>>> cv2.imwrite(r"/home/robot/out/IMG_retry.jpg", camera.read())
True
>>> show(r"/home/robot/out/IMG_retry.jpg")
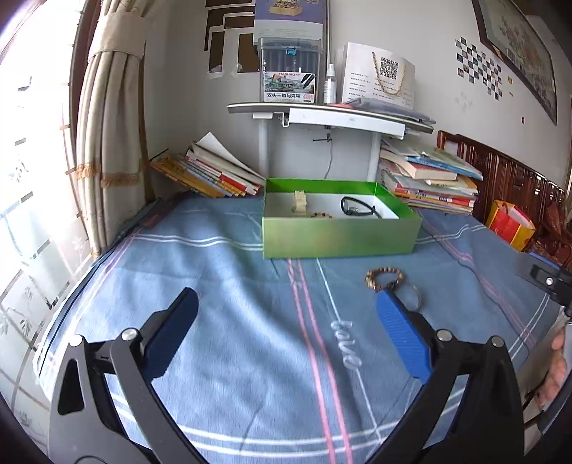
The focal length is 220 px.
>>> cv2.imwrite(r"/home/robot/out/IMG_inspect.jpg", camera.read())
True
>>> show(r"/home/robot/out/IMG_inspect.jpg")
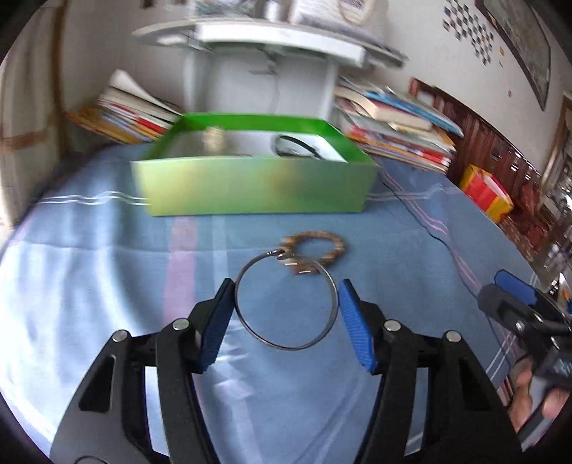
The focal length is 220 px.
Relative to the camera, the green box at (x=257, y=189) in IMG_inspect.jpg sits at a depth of 0.234 metres.
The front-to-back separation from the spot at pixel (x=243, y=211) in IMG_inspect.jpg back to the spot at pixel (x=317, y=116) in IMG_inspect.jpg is 0.334 metres.
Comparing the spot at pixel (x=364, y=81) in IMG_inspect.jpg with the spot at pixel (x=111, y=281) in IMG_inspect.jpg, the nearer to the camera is the spot at pixel (x=111, y=281) in IMG_inspect.jpg.
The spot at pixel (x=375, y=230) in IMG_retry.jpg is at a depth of 0.334 metres.
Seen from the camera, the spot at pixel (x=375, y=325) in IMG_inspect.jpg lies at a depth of 0.075 metres.
